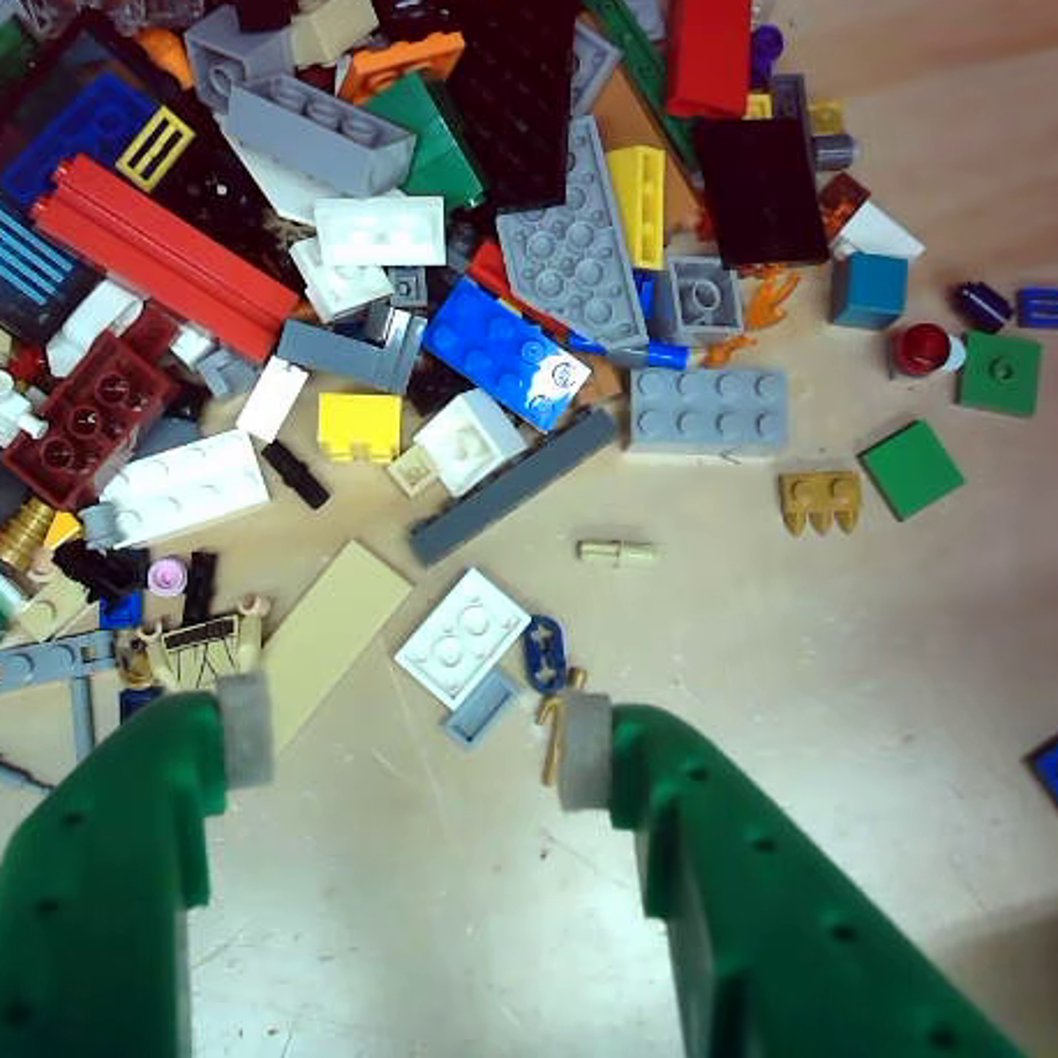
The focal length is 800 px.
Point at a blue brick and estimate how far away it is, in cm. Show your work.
Location: (867, 282)
Endpoints: (864, 326), (872, 255)
Size in the image = √((872 - 864)² + (326 - 255)²) = 71 px
Real size ≈ 2.2 cm
Distance from the camera = focal length · real size / size in the image = 800 · 2.2 / 71 = 24.8 cm
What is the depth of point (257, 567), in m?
0.252
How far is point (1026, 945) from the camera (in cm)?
24.2
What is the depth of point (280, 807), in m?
0.255
